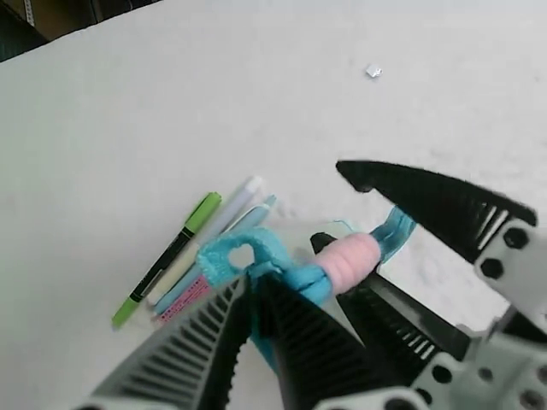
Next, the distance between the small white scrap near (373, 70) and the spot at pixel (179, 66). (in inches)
roughly 7.5 in
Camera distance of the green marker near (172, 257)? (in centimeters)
roughly 33.2 cm
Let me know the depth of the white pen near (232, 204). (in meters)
roughly 0.341 m
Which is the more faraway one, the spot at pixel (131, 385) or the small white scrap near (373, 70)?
the small white scrap near (373, 70)
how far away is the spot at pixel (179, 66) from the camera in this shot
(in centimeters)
roughly 38.9 cm
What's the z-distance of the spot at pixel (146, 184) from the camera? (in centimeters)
roughly 36.4 cm
